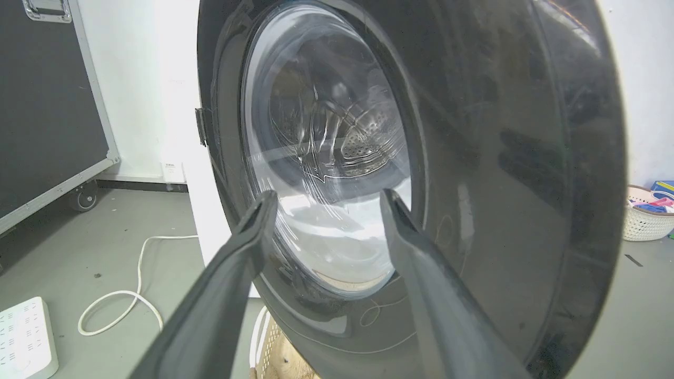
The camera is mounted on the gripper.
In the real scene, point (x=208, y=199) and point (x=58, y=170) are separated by 28.8 in, point to point.
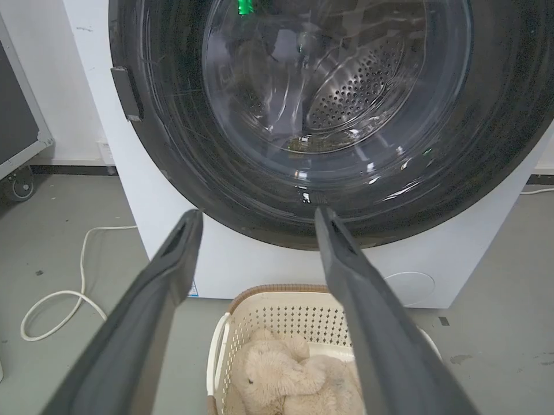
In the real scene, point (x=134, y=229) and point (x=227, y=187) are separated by 22.5 in, point to point.
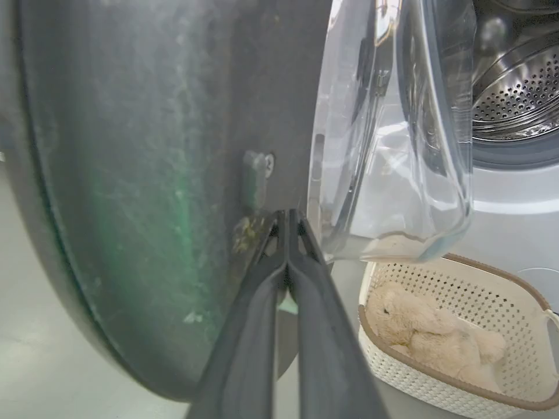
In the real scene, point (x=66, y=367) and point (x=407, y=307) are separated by 25.7 in, point to point.
